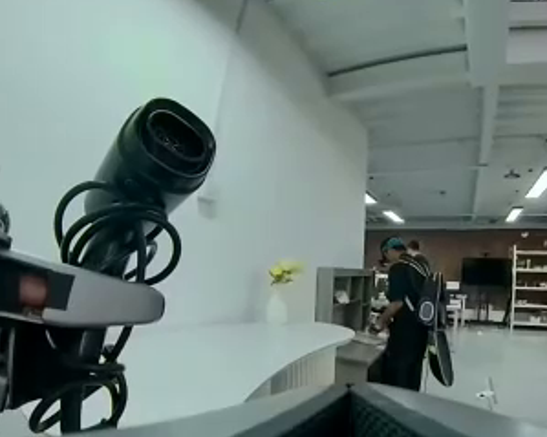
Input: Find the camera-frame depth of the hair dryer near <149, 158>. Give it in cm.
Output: 17.4 centimetres
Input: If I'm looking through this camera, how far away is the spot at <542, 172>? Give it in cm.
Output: 211.2 centimetres
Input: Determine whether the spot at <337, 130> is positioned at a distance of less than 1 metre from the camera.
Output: no
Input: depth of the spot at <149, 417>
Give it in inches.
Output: 17.1 inches
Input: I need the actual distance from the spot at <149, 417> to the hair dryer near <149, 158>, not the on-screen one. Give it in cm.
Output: 49.5 centimetres
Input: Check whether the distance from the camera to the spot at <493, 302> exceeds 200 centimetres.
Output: yes
